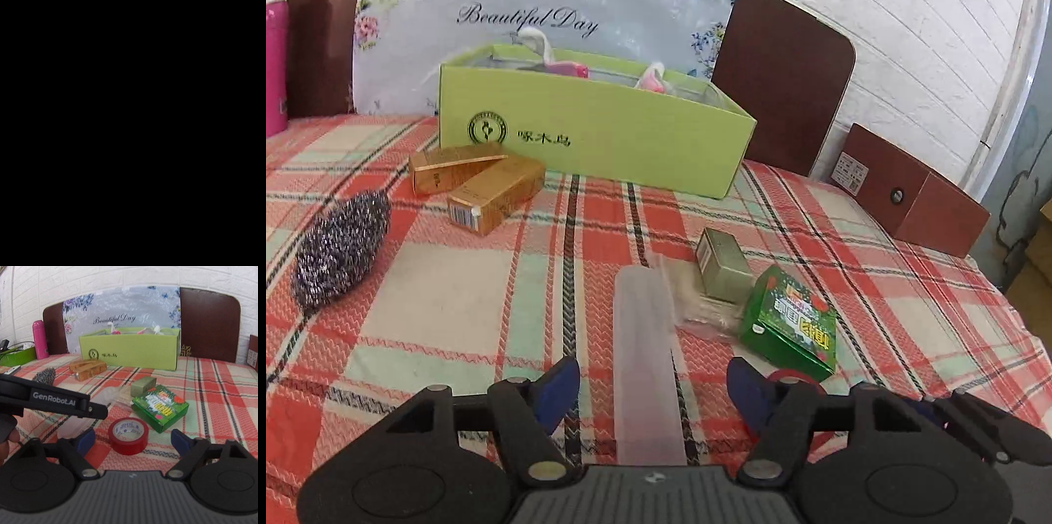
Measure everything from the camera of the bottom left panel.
The camera's distance to point (98, 324) comes out to 52.4 centimetres.
The green printed box at (160, 408) sits 19.6 centimetres from the camera.
The estimated depth of point (70, 284) from the camera is 48.9 centimetres.
The estimated distance from the lime-green open box at (132, 351) to the red tape roll at (128, 436) is 26.1 centimetres.
The estimated distance from point (204, 431) to the small olive box at (143, 384) is 12.0 centimetres.
The pink bottle at (39, 339) lies at a distance from the steel scourer at (44, 376) of about 43.3 centimetres.
The scene depth at the lime-green open box at (132, 351) is 36.6 centimetres.
